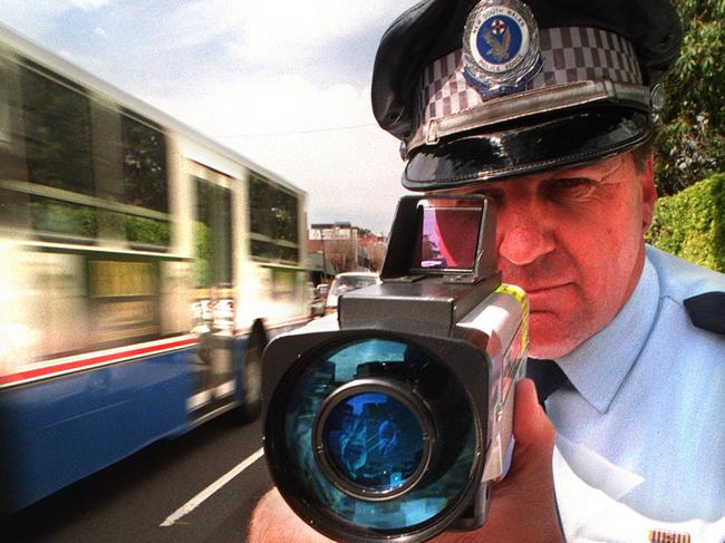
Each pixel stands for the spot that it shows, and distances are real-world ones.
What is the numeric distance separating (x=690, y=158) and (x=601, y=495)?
6318 millimetres

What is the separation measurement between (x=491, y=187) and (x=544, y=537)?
62 centimetres

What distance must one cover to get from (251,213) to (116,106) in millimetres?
2508

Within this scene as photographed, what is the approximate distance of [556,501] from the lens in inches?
41.4

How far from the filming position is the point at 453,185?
1081 mm

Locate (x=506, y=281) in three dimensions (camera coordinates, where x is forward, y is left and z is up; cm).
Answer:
(104, -25, -2)

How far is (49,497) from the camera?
4.38 metres

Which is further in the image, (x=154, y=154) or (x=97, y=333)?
(x=154, y=154)

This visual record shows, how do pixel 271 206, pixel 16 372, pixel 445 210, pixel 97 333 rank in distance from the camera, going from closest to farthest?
pixel 445 210 < pixel 16 372 < pixel 97 333 < pixel 271 206

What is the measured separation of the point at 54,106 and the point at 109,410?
1953 millimetres

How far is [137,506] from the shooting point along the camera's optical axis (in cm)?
420

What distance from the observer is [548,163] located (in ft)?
3.23

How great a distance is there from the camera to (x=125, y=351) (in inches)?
161

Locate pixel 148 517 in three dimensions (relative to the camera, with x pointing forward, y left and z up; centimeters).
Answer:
(402, 145, -168)

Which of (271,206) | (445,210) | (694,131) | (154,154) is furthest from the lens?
(271,206)

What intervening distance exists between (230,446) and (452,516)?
5457 mm

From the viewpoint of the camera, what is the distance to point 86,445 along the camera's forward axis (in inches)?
145

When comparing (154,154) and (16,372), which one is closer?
(16,372)

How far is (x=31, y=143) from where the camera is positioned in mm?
3352

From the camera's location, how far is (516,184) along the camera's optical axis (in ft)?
3.44

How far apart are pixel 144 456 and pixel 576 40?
5.38 meters

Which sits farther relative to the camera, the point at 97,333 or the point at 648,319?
the point at 97,333

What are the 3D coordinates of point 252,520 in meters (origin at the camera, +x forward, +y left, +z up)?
(1.16, 0.22, -0.49)
